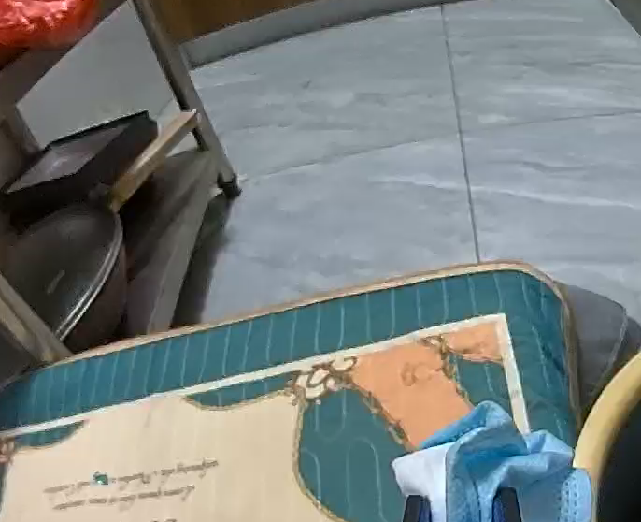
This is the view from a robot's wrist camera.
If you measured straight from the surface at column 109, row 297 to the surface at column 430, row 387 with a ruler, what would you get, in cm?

It comes to 42.2 cm.

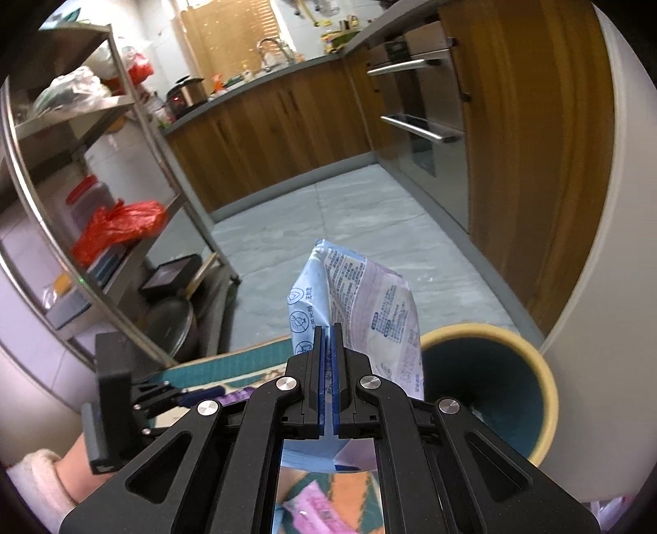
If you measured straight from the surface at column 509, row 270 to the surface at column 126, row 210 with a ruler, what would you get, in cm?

It comes to 99.1 cm.

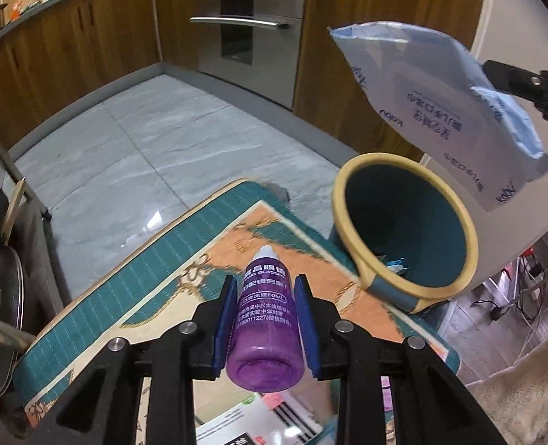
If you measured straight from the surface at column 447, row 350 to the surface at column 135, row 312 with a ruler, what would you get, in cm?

It comes to 38.0 cm.

